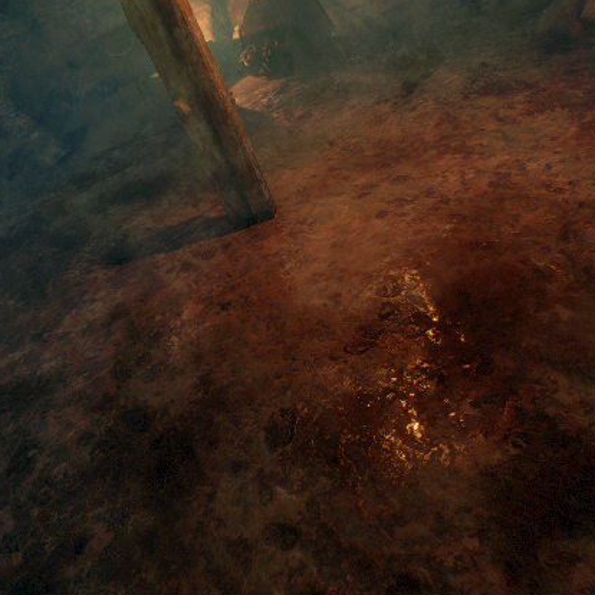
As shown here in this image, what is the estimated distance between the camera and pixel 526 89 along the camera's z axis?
17.5ft

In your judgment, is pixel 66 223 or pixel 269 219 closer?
pixel 269 219

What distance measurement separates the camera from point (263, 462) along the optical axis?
276 centimetres

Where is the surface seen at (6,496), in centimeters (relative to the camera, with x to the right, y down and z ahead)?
(-213, 147, 334)

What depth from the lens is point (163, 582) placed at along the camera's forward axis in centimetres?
247

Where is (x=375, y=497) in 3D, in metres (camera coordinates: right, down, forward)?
(0.41, 1.05, 2.36)

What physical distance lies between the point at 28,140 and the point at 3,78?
180 cm

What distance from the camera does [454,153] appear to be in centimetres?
488

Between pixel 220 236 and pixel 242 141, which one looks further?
pixel 220 236

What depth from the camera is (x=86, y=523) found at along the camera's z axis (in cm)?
296

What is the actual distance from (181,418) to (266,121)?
18.7 ft

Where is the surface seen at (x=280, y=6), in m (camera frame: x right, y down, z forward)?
(-0.31, -5.46, 8.93)

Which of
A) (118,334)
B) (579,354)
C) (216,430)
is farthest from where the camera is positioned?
(118,334)

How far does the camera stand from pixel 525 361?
2737mm

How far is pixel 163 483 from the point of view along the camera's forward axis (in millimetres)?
2984

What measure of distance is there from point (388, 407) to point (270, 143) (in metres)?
5.21

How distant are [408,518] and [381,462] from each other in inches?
14.0

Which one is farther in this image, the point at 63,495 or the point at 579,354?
the point at 63,495

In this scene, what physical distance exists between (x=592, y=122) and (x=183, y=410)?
4528 mm

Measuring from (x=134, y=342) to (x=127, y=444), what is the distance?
116 centimetres

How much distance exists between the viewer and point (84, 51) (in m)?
11.4

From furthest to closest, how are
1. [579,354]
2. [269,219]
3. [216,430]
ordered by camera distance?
[269,219]
[216,430]
[579,354]

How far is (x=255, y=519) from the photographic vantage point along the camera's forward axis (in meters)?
2.51
